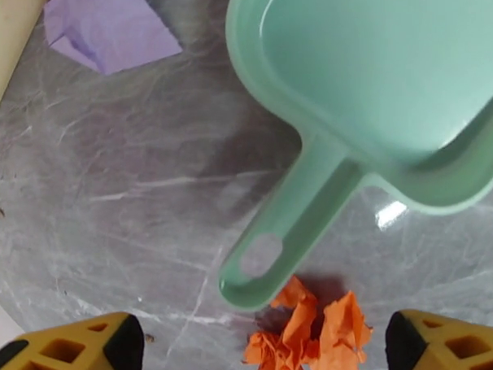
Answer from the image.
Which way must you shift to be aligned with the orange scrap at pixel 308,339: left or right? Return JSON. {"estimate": "right"}
